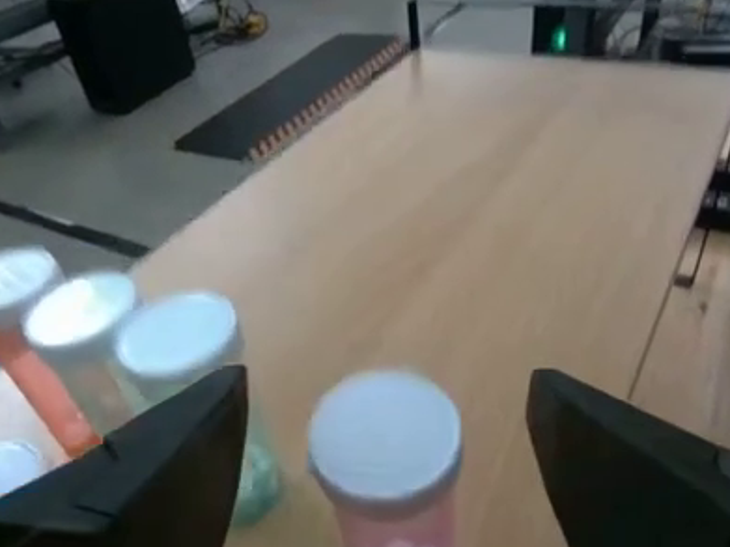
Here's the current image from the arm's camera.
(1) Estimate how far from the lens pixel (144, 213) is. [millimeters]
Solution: Approximately 2205 mm.
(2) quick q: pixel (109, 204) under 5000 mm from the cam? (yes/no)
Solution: Yes.
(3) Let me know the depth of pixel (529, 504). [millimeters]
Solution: Approximately 149 mm.
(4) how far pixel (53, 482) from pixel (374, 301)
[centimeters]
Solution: Approximately 15.8 cm.
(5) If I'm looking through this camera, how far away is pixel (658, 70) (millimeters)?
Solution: Approximately 335 mm.
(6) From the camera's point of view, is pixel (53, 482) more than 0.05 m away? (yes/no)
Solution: Yes.
